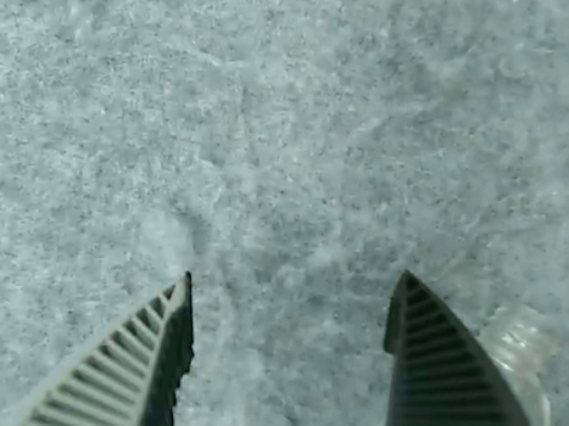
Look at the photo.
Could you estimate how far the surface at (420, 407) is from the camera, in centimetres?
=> 9.1 cm
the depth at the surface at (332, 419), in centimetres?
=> 16.6 cm
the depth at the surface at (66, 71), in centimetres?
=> 17.5 cm
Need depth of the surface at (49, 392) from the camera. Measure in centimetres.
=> 9.0 cm
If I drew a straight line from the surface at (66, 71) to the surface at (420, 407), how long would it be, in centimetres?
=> 14.7 cm
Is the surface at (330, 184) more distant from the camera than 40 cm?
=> no
